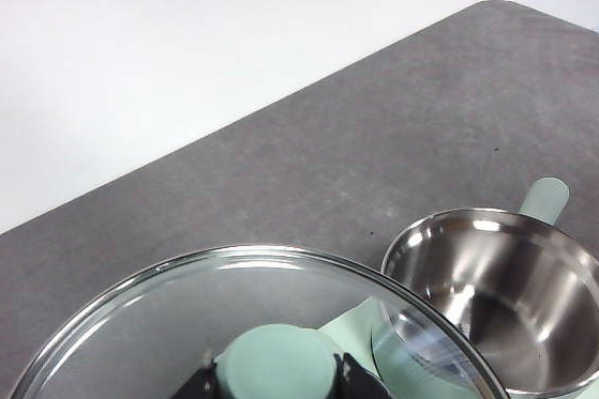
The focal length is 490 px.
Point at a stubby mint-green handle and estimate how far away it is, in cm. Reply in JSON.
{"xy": [547, 197], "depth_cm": 41.9}
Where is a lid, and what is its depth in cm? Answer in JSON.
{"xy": [121, 357], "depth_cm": 16.2}
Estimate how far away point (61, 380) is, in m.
0.15
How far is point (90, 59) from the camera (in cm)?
53.6
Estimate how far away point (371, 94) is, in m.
0.74
